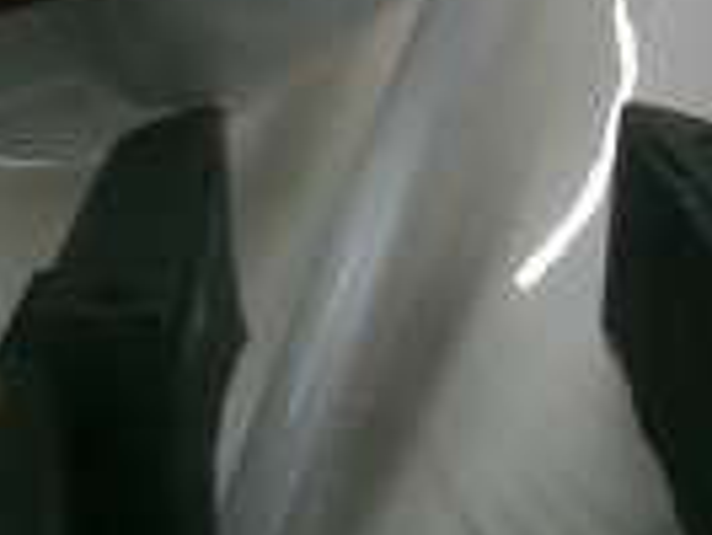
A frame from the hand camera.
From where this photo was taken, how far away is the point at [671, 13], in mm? Somewhere near 150mm.
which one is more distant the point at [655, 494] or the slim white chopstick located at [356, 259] It would be the slim white chopstick located at [356, 259].
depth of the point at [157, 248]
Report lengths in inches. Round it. Looks like 3in.
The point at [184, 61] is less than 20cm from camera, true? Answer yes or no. Yes
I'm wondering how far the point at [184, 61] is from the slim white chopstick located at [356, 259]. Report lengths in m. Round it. About 0.05m.
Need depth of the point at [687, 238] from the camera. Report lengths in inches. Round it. Estimated at 3in.
